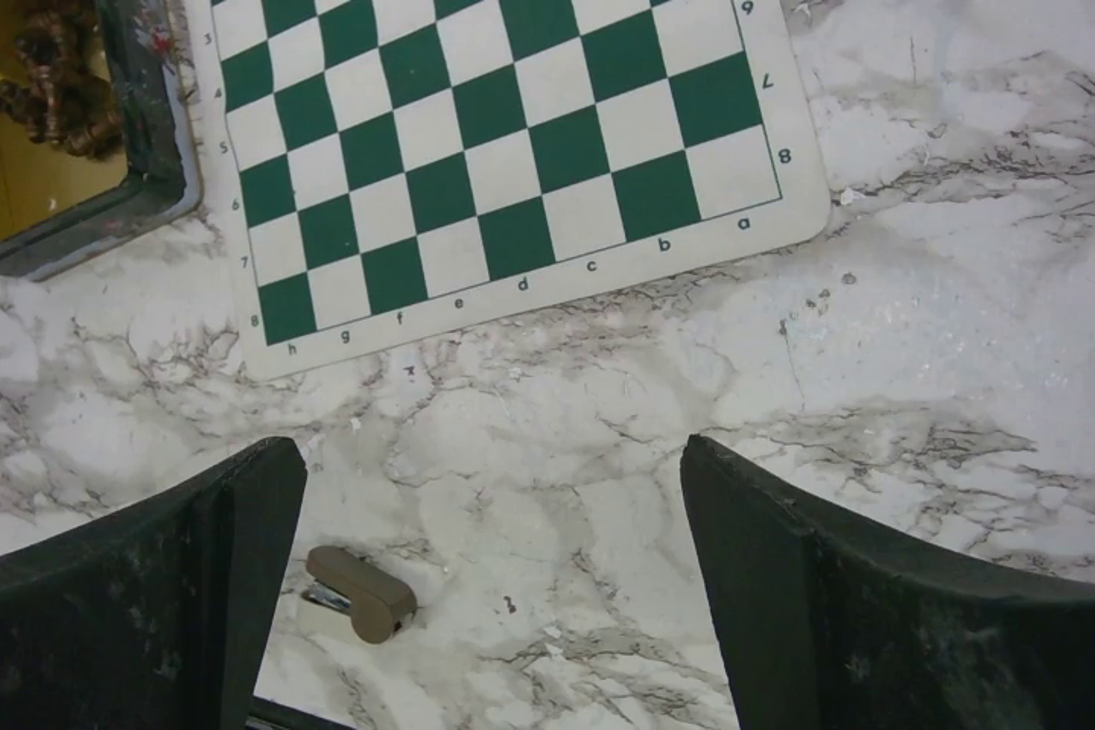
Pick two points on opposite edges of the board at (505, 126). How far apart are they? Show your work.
Actual size ≈ 34.4 cm
Edges: (207, 197), (793, 59)
Apparent size = √((793 − 207)² + (197 − 59)²) = 602 px
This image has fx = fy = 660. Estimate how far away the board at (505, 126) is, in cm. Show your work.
Depth = focal length × actual size ÷ apparent size = 660 × 34.4 ÷ 602 = 37.7 cm
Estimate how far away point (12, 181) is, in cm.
47.1
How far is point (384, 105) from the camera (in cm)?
37.5
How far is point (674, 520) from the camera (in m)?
0.32
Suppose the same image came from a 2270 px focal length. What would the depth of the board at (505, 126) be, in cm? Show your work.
Depth = focal length × actual size ÷ apparent size = 2270 × 34.4 ÷ 602 = 129.7 cm
